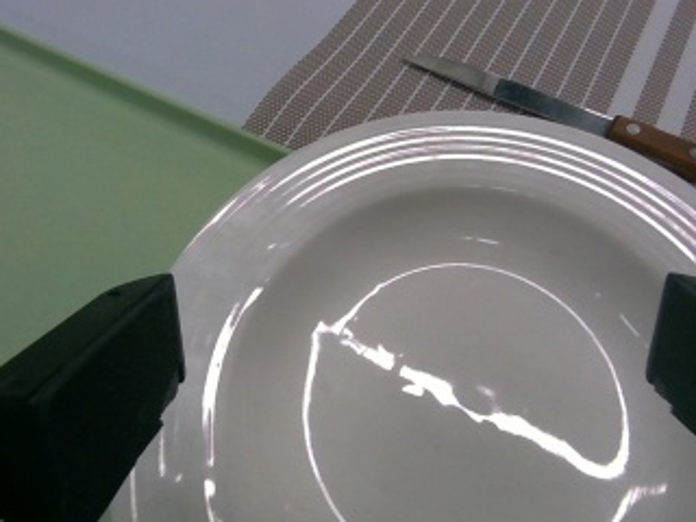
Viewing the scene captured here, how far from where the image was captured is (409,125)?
0.602 feet

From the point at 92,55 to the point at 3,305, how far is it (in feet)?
0.49

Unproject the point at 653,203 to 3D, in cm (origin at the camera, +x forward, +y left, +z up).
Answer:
(16.1, -10.8, 2.0)

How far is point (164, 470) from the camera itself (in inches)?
5.60

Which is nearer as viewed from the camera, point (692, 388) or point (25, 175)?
point (692, 388)

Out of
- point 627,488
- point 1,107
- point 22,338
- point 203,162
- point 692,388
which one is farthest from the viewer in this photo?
point 1,107

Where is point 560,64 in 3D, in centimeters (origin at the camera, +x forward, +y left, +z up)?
(24.1, -11.1, 10.3)

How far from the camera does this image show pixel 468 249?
182 millimetres

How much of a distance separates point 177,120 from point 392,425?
0.18 meters

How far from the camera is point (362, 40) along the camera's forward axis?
0.26 m

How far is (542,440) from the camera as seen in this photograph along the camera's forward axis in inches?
6.11

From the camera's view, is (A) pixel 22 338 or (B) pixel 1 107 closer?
(A) pixel 22 338

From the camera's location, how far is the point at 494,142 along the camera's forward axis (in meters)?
0.18

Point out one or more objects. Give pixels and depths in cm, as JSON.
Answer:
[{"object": "plate", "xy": [453, 238], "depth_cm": 18.2}]

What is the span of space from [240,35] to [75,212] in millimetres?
132

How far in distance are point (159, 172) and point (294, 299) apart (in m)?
0.11

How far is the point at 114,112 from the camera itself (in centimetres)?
24.8

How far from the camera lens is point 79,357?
2.48 inches
